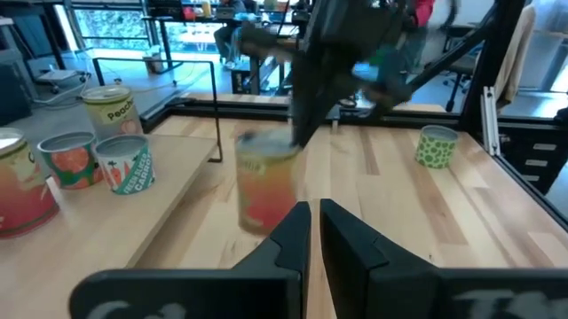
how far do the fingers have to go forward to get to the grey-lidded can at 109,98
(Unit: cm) around 32.2cm
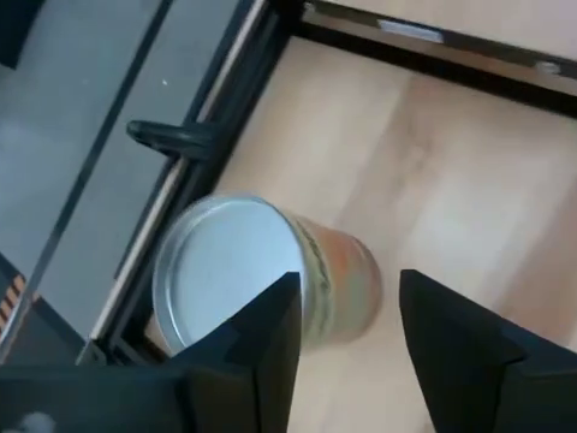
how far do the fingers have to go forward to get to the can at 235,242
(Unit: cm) around 4.7cm
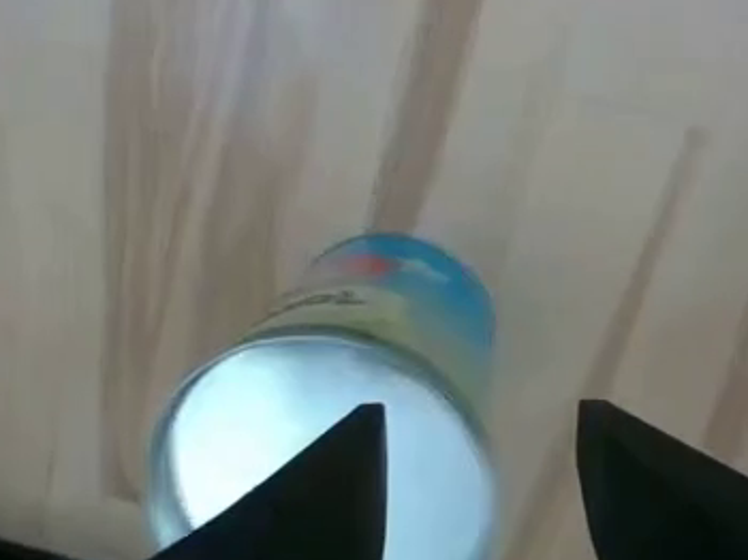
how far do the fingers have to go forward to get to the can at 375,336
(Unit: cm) around 2.5cm
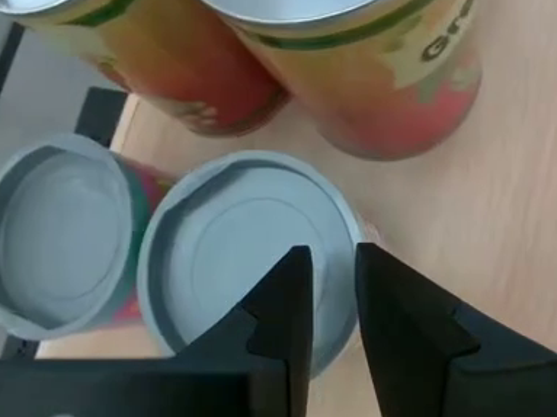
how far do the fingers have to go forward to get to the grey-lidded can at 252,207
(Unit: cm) around 2.5cm
